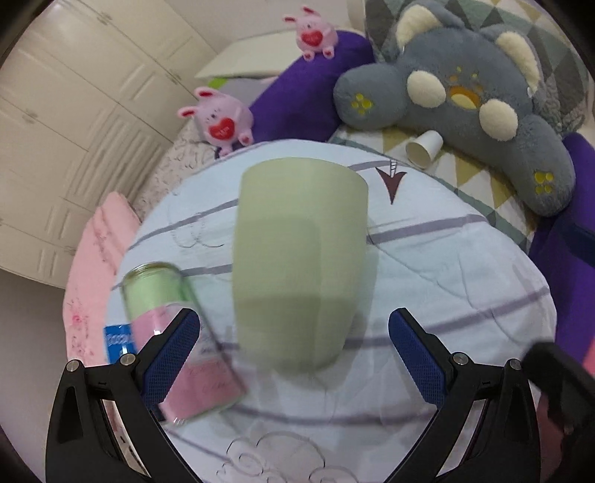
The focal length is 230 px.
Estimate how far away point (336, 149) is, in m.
0.187
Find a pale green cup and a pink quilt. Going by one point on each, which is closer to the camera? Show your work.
Pale green cup: at (302, 212), depth ≈ 10.1 cm
Pink quilt: at (110, 230), depth ≈ 83.1 cm
Depths: 10.1 < 83.1
Closer to the camera: pale green cup
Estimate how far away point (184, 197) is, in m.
0.246
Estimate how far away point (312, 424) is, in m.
0.127
